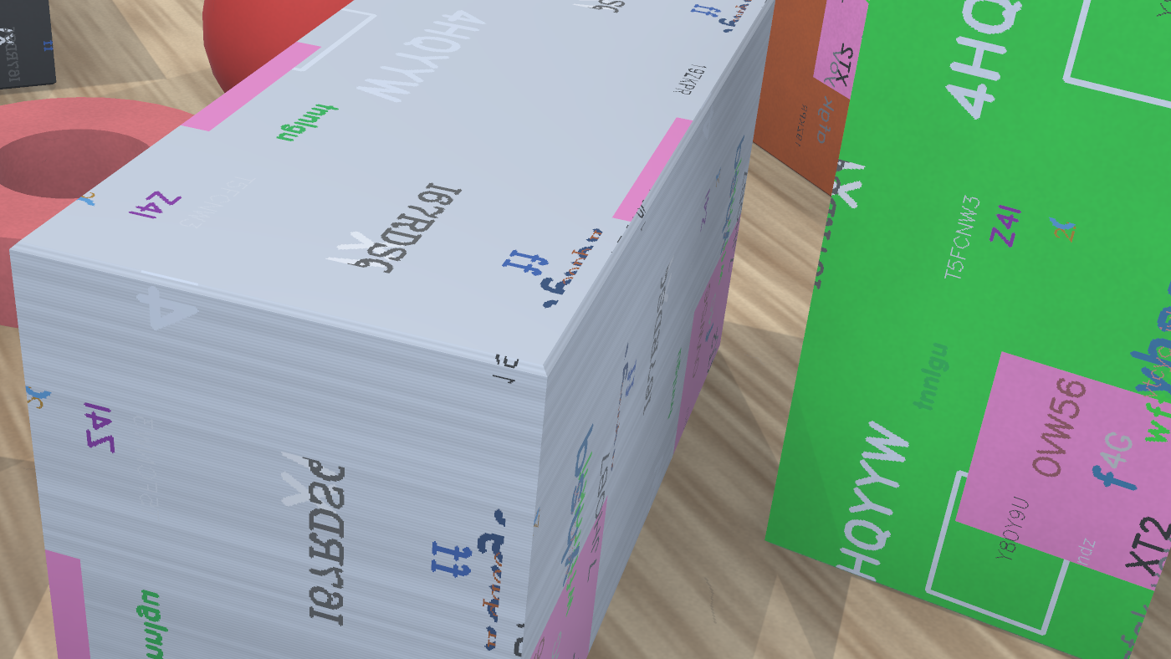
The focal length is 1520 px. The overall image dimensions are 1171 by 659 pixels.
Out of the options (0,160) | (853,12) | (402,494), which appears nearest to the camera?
(402,494)

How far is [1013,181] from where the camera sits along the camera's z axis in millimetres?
202

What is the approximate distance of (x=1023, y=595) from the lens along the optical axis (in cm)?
23.0

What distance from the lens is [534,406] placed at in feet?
0.507

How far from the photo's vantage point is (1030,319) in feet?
0.688

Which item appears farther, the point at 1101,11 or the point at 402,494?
the point at 1101,11

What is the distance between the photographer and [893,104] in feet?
0.673

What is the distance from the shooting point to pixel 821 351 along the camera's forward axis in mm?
227

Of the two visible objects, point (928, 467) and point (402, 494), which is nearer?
point (402, 494)

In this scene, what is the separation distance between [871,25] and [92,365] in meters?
0.108

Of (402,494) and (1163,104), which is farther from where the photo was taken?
(1163,104)

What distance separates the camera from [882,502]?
234mm

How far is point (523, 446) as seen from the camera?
15.7 cm

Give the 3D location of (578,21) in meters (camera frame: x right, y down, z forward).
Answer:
(-0.001, -0.049, 0.240)

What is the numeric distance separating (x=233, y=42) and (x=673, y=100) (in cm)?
14.8

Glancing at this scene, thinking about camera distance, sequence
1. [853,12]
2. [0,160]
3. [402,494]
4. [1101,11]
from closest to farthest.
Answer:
[402,494] < [1101,11] < [0,160] < [853,12]

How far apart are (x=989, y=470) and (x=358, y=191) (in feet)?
0.337

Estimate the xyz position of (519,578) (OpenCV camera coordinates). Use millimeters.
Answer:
(-7, 27, 166)

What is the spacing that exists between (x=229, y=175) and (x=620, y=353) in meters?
0.052

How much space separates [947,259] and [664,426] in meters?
0.057

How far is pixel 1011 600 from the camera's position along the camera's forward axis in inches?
9.09

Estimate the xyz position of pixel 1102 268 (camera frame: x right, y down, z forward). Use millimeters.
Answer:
(69, -8, 202)

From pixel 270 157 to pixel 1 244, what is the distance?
108 mm
